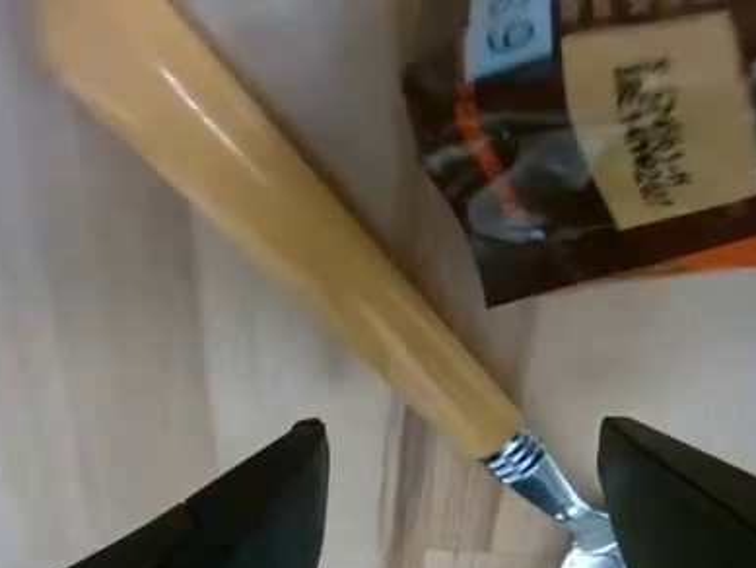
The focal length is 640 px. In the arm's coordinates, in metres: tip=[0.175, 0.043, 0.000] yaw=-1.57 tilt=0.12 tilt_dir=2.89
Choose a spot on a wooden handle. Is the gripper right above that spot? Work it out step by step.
Wooden handle: at (135, 61)
Spot straight below the gripper: (477, 429)
Offset right in the image ≈ -0.052 m
Offset up in the image ≈ 0.061 m
Image right, in the arm's axes = (cos(yaw), sin(yaw)) = (cos(-1.57), sin(-1.57)) = (0.001, -1.000)
Image up, in the arm's axes = (-sin(yaw), cos(yaw)) = (1.000, 0.001)
Move = offset right × image right + offset up × image up = -0.052 × (0.001, -1.000) + 0.061 × (1.000, 0.001) = (0.061, 0.052) m
Target = tip + move = (0.175, 0.043) + (0.061, 0.052) = (0.236, 0.095) m
Distance to move = √(0.061² + 0.052²) = 0.080 m
Lined up (within 0.02 m)? 0.080 ≥ 0.02, so no
